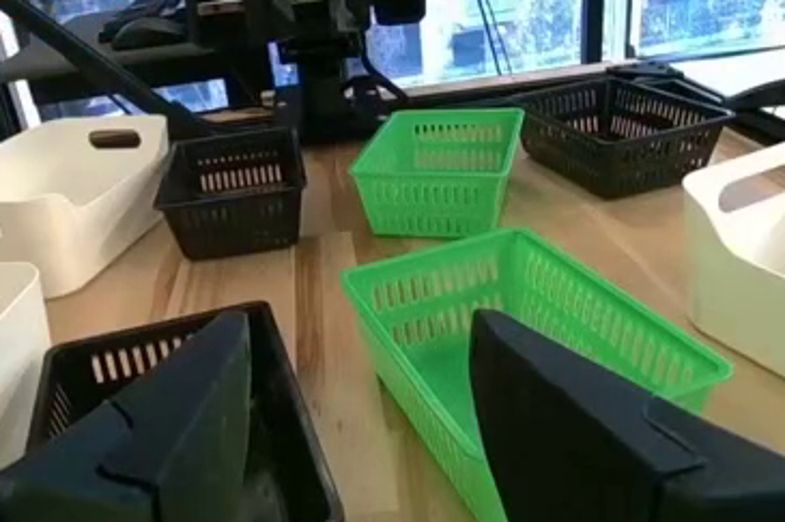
How far sideways must you move the gripper to be aligned with the green basket @ x=457, y=177?
[a] 9.8 cm to the left [b] 9.8 cm to the right
Answer: b
fingertips—the black basket @ x=229, y=200 distance?
[a] 22.3 cm [b] 40.1 cm
Answer: b
fingertips to the green basket @ x=457, y=177, forward component along the approach axis only?
[a] 18.9 cm [b] 37.2 cm
Answer: b
